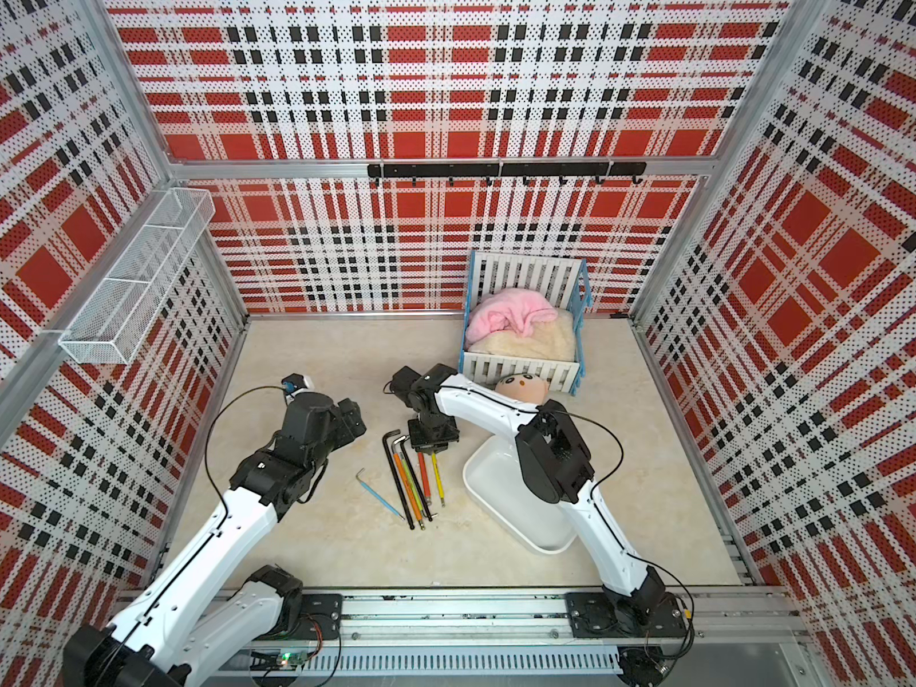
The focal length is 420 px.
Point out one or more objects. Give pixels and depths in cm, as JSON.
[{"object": "long black hex key", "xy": [385, 439], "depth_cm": 97.1}, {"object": "cream fluffy blanket", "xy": [553, 338], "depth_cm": 106.3}]
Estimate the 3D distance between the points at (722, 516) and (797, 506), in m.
0.178
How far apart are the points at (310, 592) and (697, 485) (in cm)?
84.2
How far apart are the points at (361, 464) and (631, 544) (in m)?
0.550
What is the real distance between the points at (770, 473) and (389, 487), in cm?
75.5
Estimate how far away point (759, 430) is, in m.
0.833
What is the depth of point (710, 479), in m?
0.969
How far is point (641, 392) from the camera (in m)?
1.064
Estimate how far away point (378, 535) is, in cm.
84.5
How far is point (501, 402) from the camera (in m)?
0.649
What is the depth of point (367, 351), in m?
1.156
